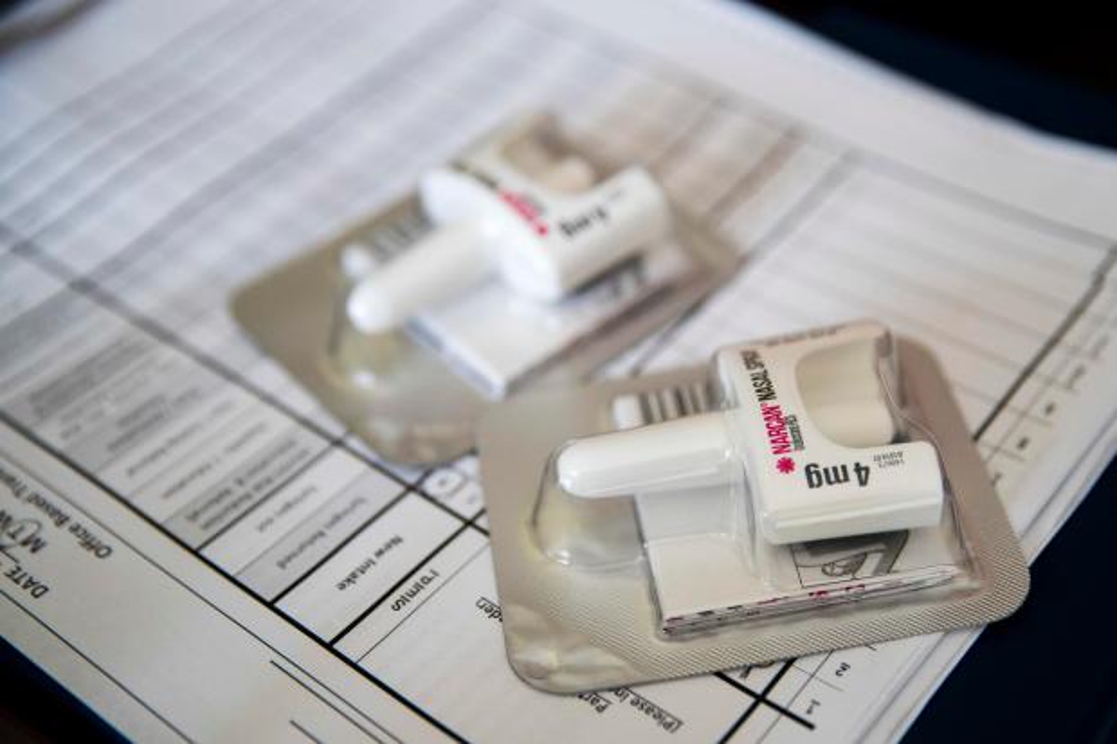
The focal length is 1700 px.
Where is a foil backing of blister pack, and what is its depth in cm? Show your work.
Position in the image: (620, 597)
Edges: (496, 559), (1020, 553)
Size in pixels = √((1020 - 496)² + (559 - 553)²) = 524 px
True size ≈ 8.5 cm
Depth = focal length · true size / size in pixels = 1700 · 8.5 / 524 = 27.6 cm
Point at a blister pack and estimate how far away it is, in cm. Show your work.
Position in the image: (739, 510)
Edges: (496, 543), (988, 478)
Size in pixels = √((988 - 496)² + (543 - 478)²) = 496 px
True size ≈ 8.0 cm
Depth = focal length · true size / size in pixels = 1700 · 8.0 / 496 = 27.4 cm
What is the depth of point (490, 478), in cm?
29.9
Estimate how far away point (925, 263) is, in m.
0.33
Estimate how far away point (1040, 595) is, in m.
0.28
